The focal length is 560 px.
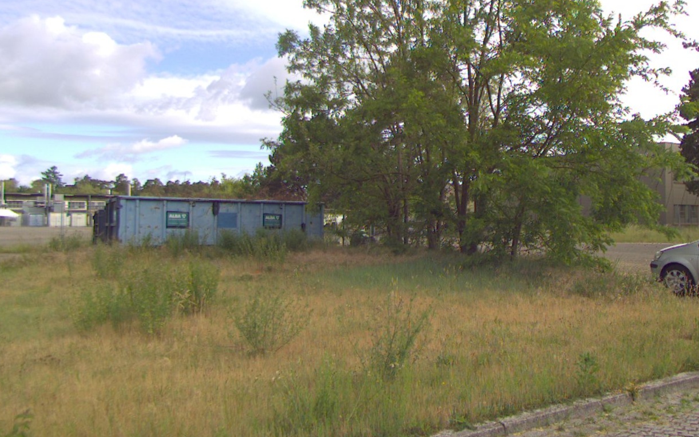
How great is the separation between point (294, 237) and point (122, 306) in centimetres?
895

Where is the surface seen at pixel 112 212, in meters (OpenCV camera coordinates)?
(-6.81, -0.18, 17.07)

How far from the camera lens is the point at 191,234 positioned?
16559mm

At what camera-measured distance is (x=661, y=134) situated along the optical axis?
9.45 m

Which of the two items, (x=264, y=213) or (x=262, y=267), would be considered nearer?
(x=262, y=267)

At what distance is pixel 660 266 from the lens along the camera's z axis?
10.6 metres

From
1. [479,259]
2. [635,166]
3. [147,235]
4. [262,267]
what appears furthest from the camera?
[147,235]

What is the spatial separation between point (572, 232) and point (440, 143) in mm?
3584

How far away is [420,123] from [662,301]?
539 cm

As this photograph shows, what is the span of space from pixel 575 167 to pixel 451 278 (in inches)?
146

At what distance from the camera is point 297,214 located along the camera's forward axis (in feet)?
63.9

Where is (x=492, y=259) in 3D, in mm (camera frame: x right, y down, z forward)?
(3170, 883, 12204)

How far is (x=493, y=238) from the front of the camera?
12.3 metres

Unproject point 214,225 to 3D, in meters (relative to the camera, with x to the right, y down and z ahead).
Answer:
(-4.16, 0.21, 18.13)

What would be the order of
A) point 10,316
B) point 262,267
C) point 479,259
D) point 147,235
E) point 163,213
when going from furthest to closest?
point 163,213
point 147,235
point 262,267
point 479,259
point 10,316

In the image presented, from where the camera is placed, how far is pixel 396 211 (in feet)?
59.4

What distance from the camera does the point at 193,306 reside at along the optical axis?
8.63m

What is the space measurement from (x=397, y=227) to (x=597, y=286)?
633 centimetres

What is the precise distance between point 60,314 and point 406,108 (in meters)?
6.70

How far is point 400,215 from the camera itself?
615 inches

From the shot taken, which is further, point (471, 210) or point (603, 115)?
point (471, 210)

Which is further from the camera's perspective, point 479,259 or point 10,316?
point 479,259

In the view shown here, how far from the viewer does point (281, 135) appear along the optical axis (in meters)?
16.5
